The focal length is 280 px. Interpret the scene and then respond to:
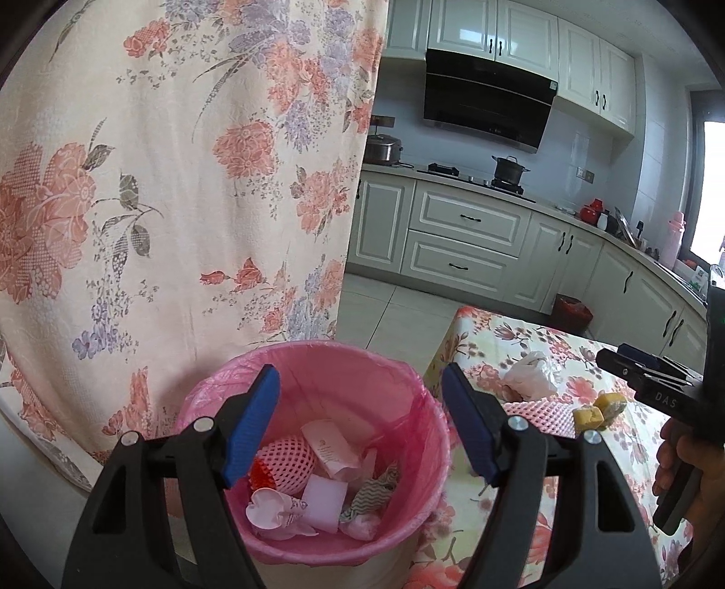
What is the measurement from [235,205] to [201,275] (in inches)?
3.36

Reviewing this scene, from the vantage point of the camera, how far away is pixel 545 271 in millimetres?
1509

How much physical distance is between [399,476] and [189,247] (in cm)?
34.0

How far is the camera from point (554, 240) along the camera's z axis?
140.4cm

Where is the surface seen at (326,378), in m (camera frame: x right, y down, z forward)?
(-0.042, 0.097, 0.330)

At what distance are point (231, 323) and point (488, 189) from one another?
156.3 centimetres

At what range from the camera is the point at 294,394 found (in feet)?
1.100

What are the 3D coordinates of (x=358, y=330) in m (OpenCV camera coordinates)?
(-0.013, 0.167, 1.459)

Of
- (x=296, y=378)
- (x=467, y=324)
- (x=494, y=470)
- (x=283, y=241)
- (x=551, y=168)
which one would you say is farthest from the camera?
(x=551, y=168)

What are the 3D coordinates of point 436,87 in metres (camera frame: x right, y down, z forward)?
(0.517, -1.441, 1.455)

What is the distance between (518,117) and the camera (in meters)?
1.400

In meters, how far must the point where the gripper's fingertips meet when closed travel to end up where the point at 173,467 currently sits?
0.093

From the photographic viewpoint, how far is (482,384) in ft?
1.220

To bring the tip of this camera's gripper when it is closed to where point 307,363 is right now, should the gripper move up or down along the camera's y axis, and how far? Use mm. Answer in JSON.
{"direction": "down", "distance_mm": 41}

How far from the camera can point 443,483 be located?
17.5 centimetres

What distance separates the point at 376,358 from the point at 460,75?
195.0cm

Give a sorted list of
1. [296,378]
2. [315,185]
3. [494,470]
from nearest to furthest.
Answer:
[494,470], [296,378], [315,185]

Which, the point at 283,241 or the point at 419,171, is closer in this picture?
the point at 283,241

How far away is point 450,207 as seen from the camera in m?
1.553

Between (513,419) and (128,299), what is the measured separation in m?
0.270

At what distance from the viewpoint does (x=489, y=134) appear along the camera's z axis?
1.661 meters

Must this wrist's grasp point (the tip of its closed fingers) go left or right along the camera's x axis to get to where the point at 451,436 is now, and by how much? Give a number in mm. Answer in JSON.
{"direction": "right", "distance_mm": 108}

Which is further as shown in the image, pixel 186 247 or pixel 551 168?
pixel 551 168

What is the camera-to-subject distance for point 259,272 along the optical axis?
0.341 meters

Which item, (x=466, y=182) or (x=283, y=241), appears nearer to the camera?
(x=283, y=241)

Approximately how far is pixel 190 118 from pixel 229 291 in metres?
0.204

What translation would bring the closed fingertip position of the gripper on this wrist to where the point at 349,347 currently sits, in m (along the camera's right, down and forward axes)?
(-0.012, 0.020, 0.179)
